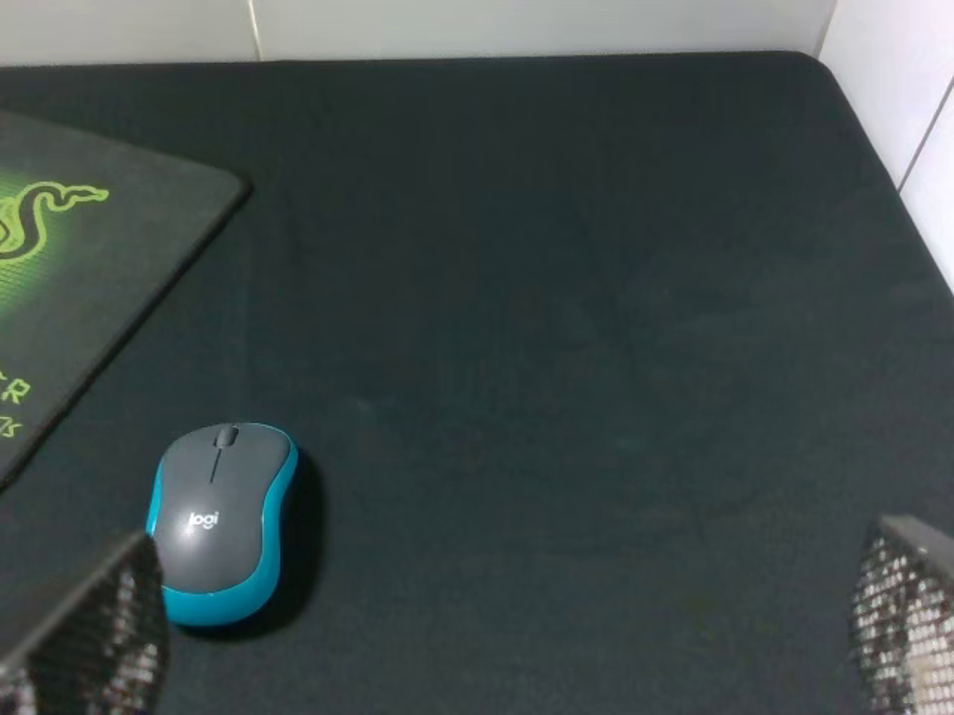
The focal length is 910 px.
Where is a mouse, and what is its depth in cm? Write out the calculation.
Location: (225, 519)
Endpoints: (200, 626), (232, 423)
Size in pixels = sqrt((232 - 200)^2 + (626 - 423)^2) = 206 px
Real size ≈ 8.8 cm
Depth = focal length * real size / size in pixels = 910 * 8.8 / 206 = 38.9 cm
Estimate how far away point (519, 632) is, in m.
0.373
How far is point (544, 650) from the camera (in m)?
0.368
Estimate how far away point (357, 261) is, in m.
0.510
